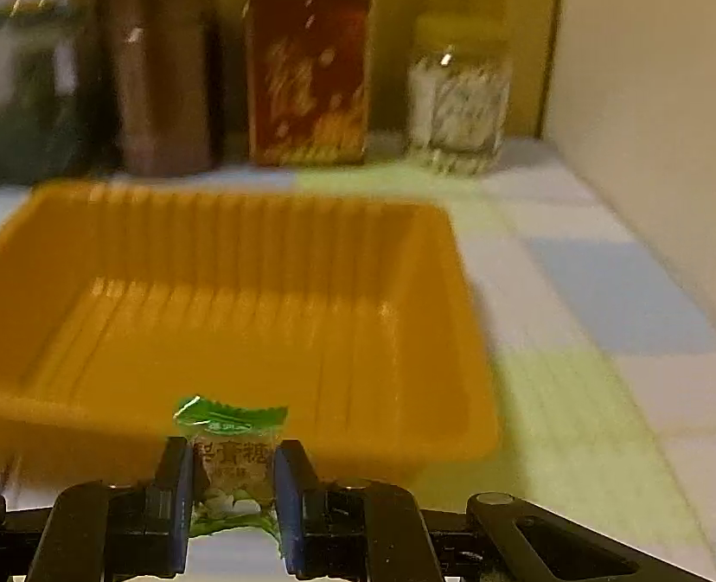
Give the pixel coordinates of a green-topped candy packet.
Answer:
[229,438]

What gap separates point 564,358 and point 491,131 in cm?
27.2

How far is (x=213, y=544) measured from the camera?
0.844ft

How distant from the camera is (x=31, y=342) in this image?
34.3cm

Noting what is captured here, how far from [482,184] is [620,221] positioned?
5.27 inches

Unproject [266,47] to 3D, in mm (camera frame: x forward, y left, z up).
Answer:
(514, 71, 204)

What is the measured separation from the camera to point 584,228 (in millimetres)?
538

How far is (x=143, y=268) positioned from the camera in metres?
0.405

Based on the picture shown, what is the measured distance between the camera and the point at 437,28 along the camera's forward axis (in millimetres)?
551

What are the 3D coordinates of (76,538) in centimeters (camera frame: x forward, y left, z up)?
(7.1, 3.4, -3.1)

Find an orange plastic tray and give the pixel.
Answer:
[28, 393]

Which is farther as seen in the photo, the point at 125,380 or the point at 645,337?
the point at 645,337

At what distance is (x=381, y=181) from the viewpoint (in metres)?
0.577

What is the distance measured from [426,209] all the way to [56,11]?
14.11 inches

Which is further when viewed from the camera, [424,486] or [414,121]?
[414,121]

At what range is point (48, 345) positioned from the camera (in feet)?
1.160

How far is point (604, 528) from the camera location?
28.1 centimetres

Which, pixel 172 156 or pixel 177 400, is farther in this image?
pixel 172 156

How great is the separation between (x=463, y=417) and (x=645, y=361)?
0.660 ft
